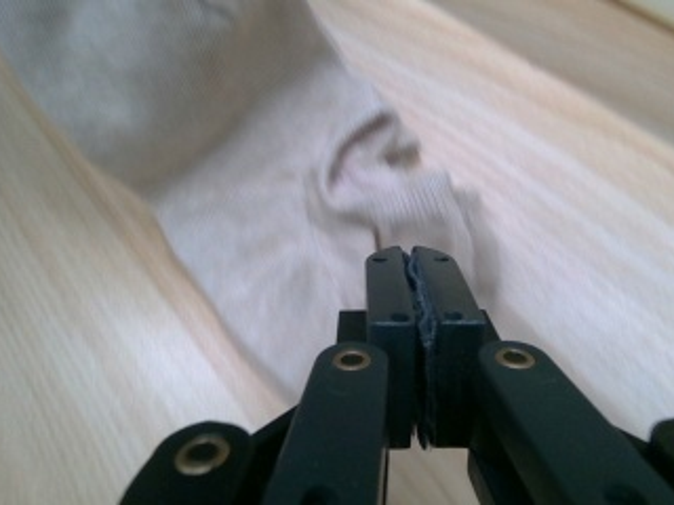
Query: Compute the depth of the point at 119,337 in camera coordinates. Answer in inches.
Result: 5.9 inches
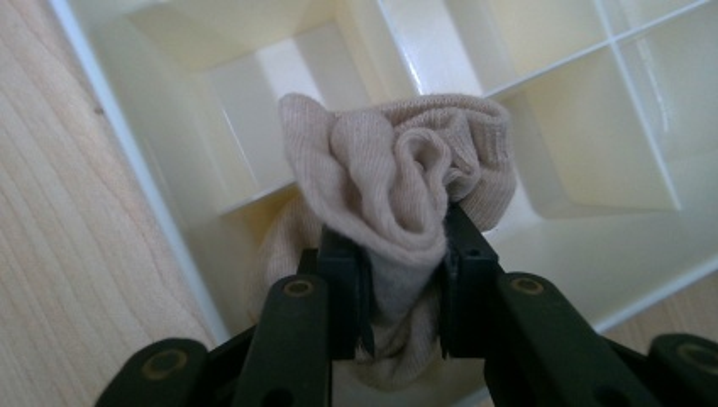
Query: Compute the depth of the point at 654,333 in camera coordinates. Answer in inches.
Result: 6.7 inches
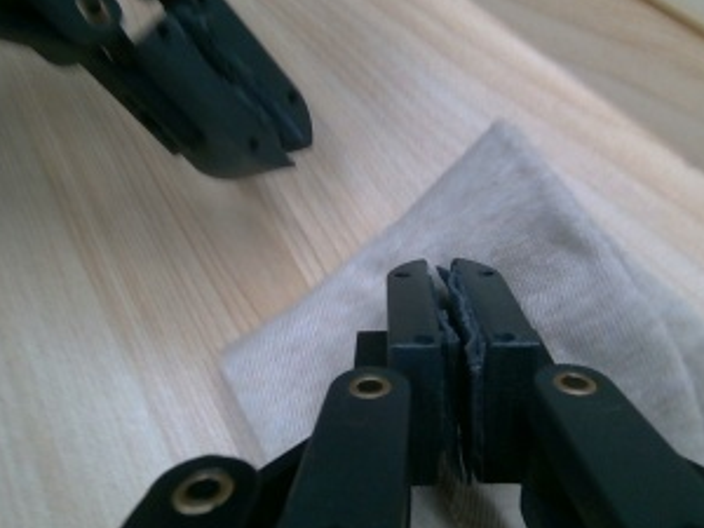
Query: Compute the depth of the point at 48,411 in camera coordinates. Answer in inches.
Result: 5.1 inches
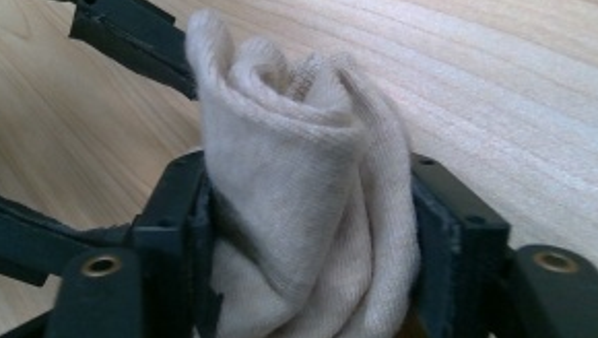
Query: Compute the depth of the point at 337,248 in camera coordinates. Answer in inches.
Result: 3.2 inches
